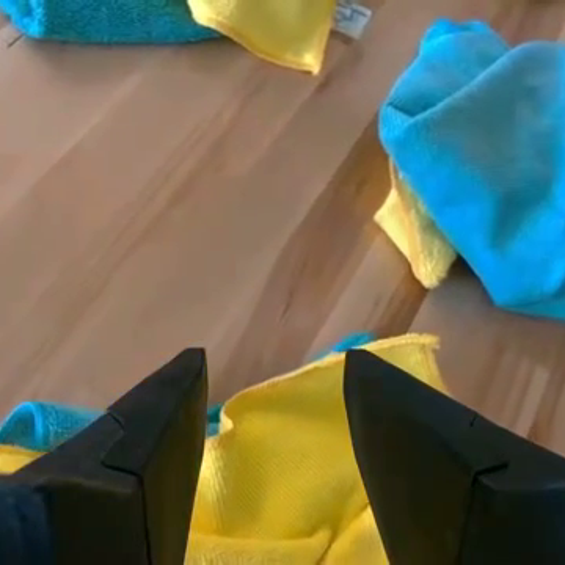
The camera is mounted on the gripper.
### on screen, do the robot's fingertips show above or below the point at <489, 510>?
In the picture, the robot's fingertips are above the point at <489, 510>.

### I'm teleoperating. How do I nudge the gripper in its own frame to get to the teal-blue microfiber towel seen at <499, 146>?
In the end effector's own frame, reaching the teal-blue microfiber towel seen at <499, 146> takes a move of 5.3 inches right, 1.3 inches up and 7.5 inches forward.

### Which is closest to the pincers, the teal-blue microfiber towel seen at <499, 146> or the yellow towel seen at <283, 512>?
Of the yellow towel seen at <283, 512> and the teal-blue microfiber towel seen at <499, 146>, the fingertips are closer to the yellow towel.

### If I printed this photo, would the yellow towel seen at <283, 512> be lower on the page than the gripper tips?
Yes.

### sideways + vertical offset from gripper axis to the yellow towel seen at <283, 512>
The sideways and vertical offset from the gripper's axis to the yellow towel seen at <283, 512> is 0.4 inches right and 4.4 inches down.

